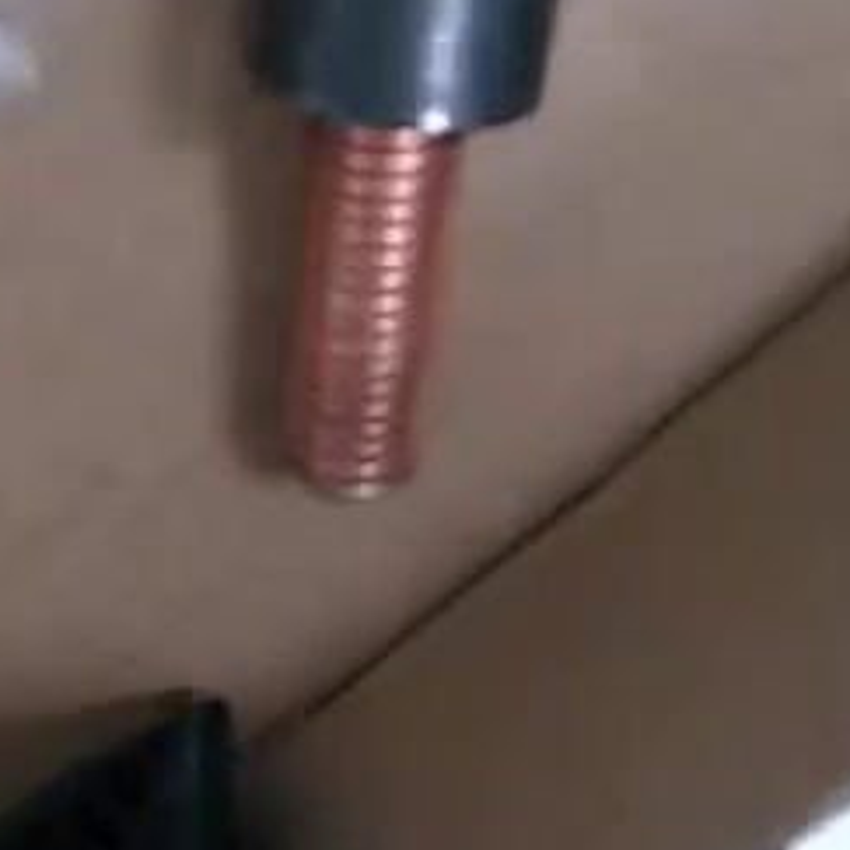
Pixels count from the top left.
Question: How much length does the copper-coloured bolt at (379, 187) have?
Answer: 26 mm

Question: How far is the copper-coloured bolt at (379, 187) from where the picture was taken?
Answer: 98 mm

